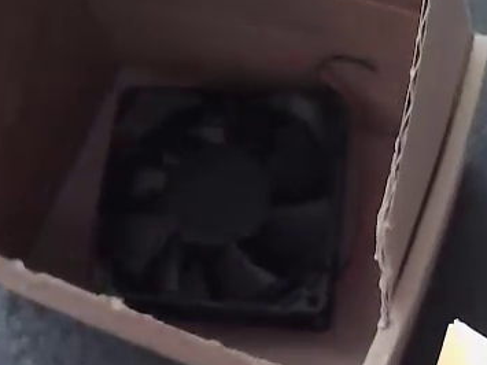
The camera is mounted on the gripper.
> What's the z-distance of the fan at column 222, row 185 from the camera?
a. 293 millimeters b. 448 millimeters c. 126 millimeters d. 192 millimeters
a. 293 millimeters
> Is the width of the fan at column 222, row 185 above 220 millimeters?
a. No b. Yes
a. No
> How far off is the cardboard box at column 0, row 7 from whoever took this picture?
a. 148 millimeters b. 273 millimeters
b. 273 millimeters
